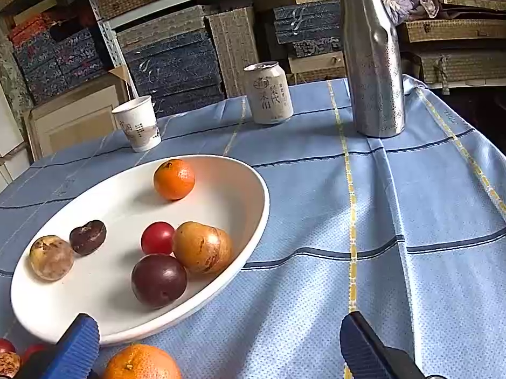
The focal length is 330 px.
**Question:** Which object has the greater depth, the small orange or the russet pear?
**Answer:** small orange

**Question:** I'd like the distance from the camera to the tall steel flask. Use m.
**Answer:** 0.313

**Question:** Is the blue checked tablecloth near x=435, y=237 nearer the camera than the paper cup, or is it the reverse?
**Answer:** blue checked tablecloth

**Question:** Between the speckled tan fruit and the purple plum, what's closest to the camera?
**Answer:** purple plum

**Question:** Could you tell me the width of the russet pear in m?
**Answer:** 0.042

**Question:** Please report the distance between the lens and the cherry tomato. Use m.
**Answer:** 0.269

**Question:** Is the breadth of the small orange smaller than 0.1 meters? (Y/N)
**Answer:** Y.

